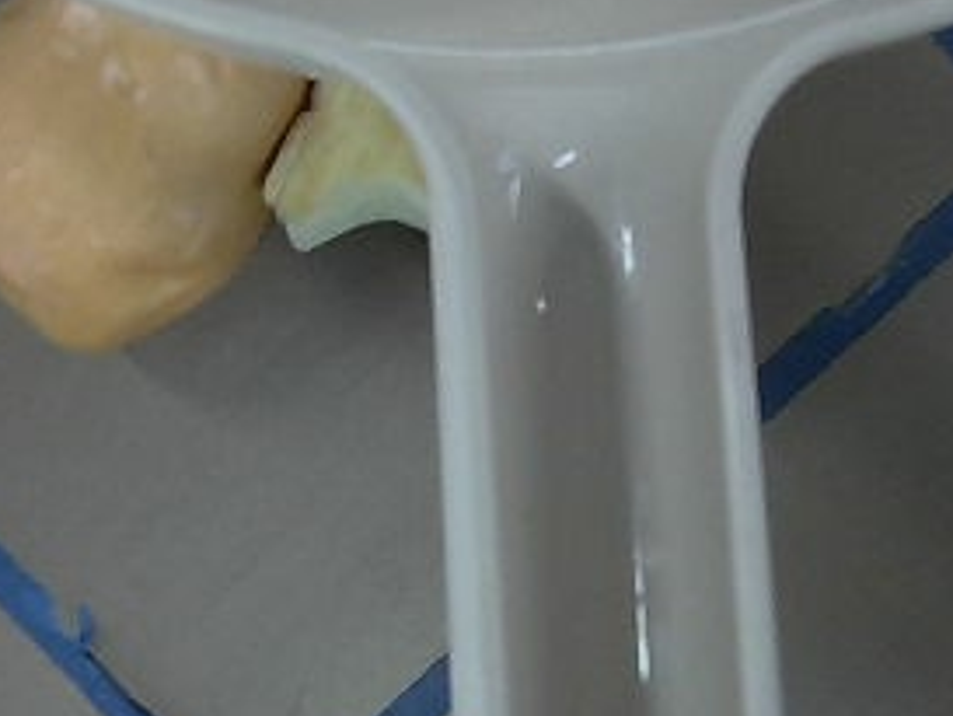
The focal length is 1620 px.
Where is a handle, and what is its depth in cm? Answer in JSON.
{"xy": [616, 696], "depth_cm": 14.6}
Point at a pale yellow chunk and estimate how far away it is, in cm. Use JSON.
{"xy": [106, 151], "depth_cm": 30.6}
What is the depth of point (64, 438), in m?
0.355
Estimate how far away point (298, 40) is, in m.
0.160
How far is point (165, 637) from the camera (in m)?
0.357
